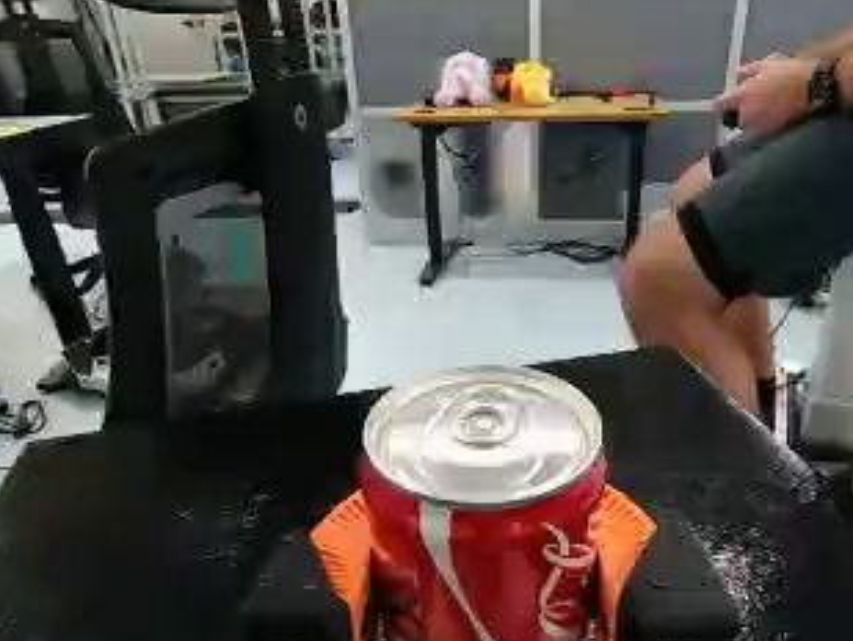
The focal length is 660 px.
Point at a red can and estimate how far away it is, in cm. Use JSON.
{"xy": [487, 457], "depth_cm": 14.3}
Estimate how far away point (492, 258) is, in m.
3.277
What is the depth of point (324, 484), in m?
0.380
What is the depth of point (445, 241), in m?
3.243
